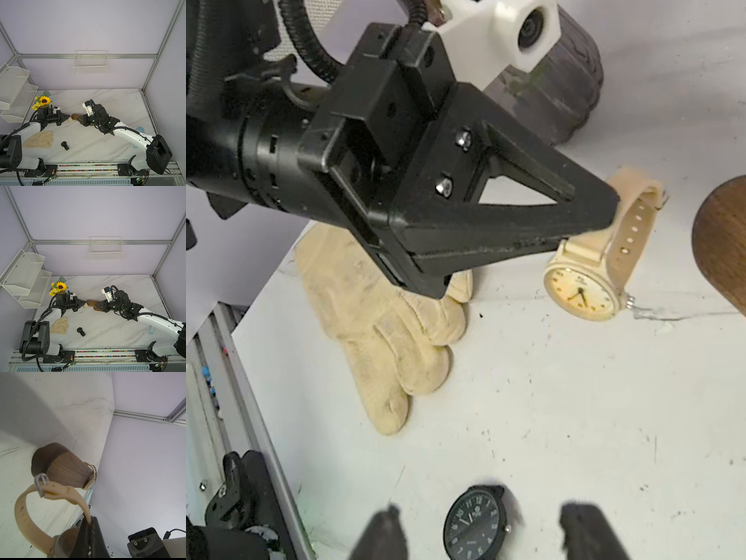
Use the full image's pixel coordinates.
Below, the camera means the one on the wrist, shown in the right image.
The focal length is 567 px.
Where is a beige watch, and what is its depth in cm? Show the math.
Location: (585, 281)
Opposite edges: (574, 315), (630, 170)
Size in pixels = √((630 - 574)² + (315 - 170)²) = 155 px
Actual size ≈ 5.8 cm
Depth = focal length × actual size / size in pixels = 567 × 5.8 / 155 = 21.2 cm
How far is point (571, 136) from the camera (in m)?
0.429
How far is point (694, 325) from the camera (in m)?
0.315
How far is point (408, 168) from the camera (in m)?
0.216
